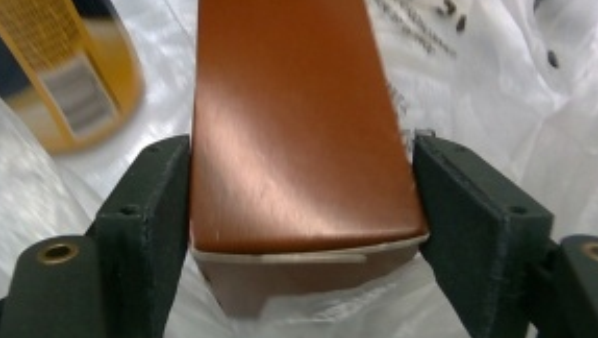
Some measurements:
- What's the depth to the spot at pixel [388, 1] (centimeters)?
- 20.3cm
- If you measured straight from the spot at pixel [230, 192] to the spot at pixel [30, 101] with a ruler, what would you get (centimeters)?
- 8.8cm
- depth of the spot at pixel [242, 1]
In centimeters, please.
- 10.9cm
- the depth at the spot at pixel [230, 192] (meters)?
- 0.085m
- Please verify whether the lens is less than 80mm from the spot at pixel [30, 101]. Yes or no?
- no
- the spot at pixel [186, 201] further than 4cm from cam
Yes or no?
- yes
